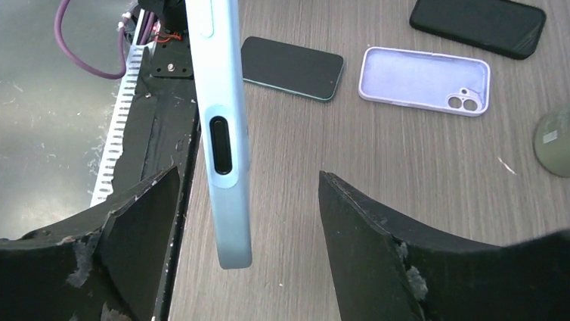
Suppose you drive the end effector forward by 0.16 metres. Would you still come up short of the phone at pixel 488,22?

Yes.

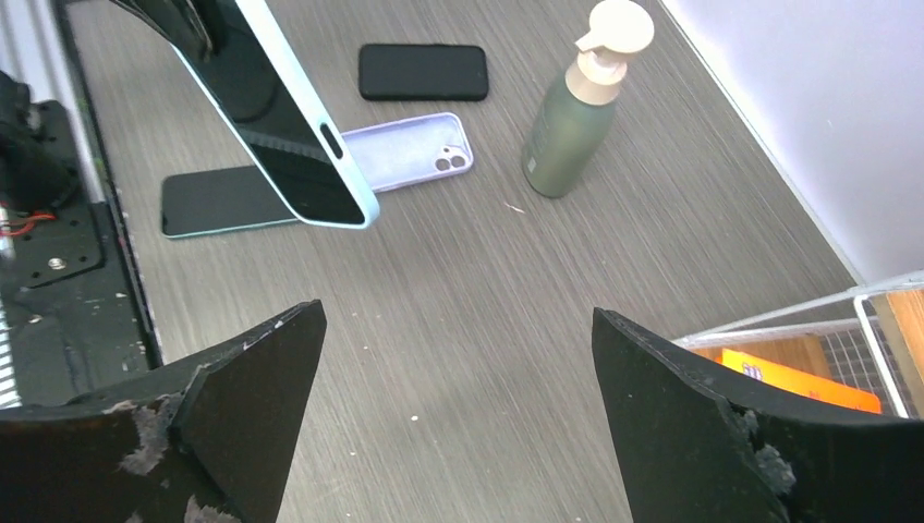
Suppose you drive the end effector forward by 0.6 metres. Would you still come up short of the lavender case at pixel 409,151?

No.

